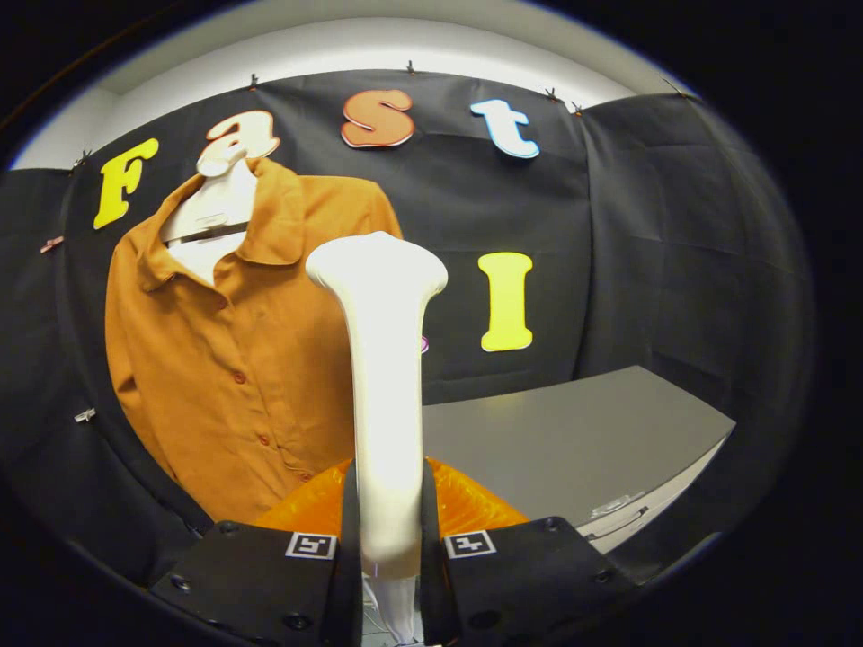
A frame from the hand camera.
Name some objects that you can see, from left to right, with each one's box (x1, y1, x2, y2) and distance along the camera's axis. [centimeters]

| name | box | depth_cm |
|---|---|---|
| brown button shirt | [105, 158, 401, 522] | 30.7 |
| white clothes hanger | [159, 142, 257, 246] | 27.8 |
| yellow letter | [478, 253, 532, 352] | 75.9 |

